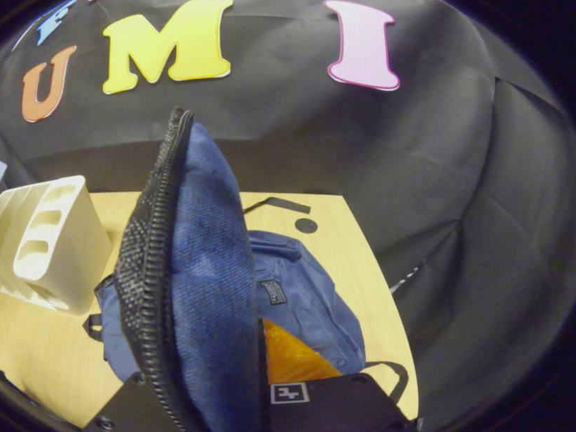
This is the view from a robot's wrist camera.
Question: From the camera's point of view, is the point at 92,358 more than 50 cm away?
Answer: No

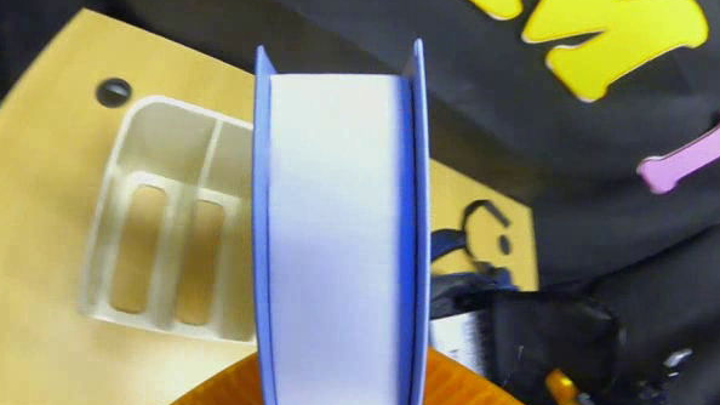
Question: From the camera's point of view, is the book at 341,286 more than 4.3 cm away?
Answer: Yes

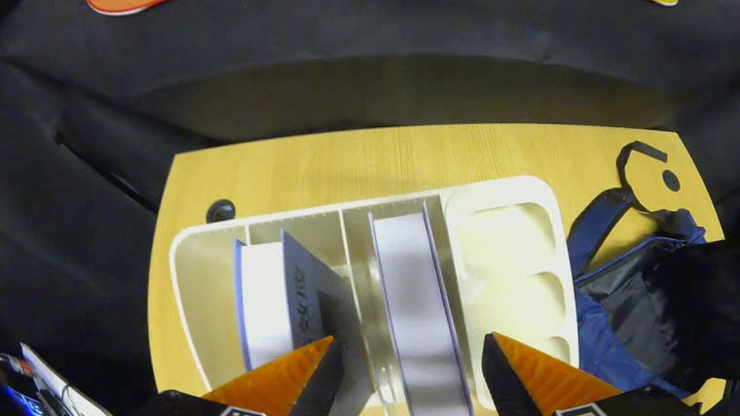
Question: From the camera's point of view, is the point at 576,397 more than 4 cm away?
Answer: Yes

